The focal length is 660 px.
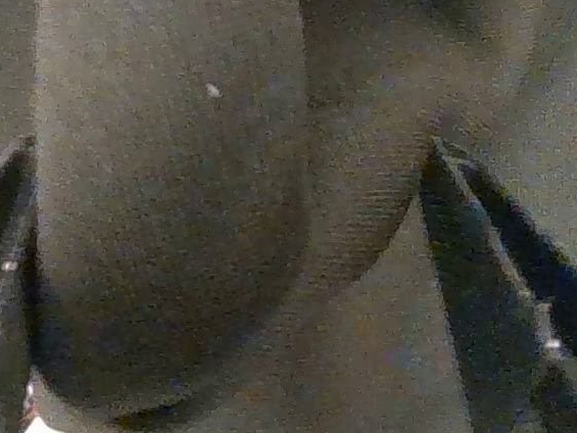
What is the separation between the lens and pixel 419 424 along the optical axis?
0.525 feet

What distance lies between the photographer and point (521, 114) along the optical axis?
5.83 inches

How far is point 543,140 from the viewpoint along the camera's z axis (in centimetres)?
15.0

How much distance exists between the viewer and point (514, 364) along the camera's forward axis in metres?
0.084

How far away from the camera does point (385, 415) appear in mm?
157

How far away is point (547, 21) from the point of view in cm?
14.0
